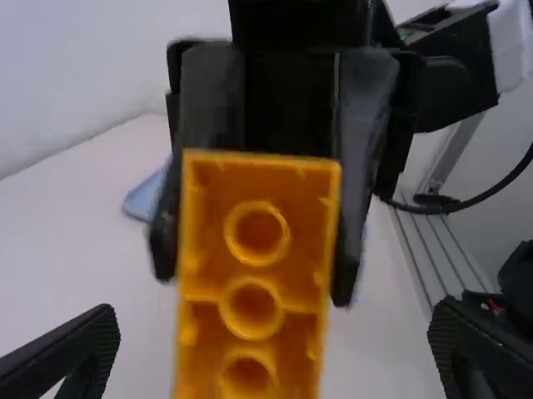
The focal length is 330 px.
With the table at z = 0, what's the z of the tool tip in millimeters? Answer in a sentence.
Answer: The tips are 241 mm up.
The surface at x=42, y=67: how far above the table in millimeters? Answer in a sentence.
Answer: Its height is 144 mm.
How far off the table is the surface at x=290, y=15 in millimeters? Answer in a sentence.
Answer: Its height is 317 mm.
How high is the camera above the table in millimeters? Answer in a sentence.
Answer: The camera is at 315 mm.
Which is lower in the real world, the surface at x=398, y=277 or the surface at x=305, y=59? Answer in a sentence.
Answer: The surface at x=398, y=277 is lower.
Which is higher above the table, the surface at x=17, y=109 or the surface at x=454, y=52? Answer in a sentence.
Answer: It's the surface at x=454, y=52.
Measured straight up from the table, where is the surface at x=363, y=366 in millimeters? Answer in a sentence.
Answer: Its height is 0 mm.
